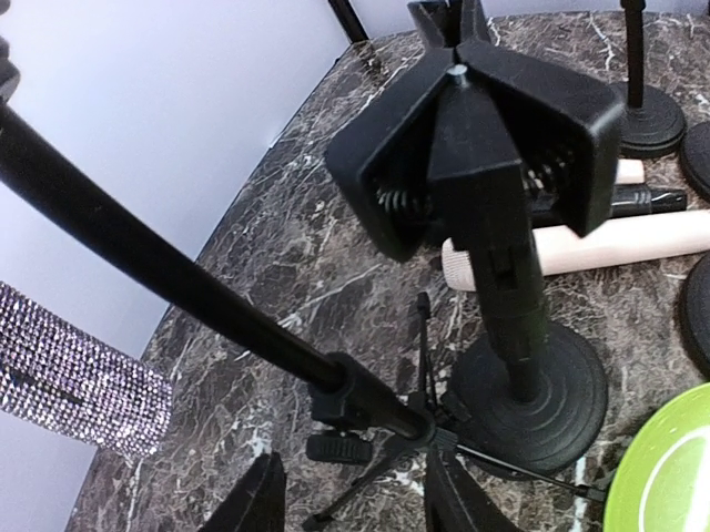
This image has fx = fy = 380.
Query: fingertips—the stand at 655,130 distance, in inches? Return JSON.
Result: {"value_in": 14.5}
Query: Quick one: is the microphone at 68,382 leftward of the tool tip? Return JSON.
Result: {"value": true}
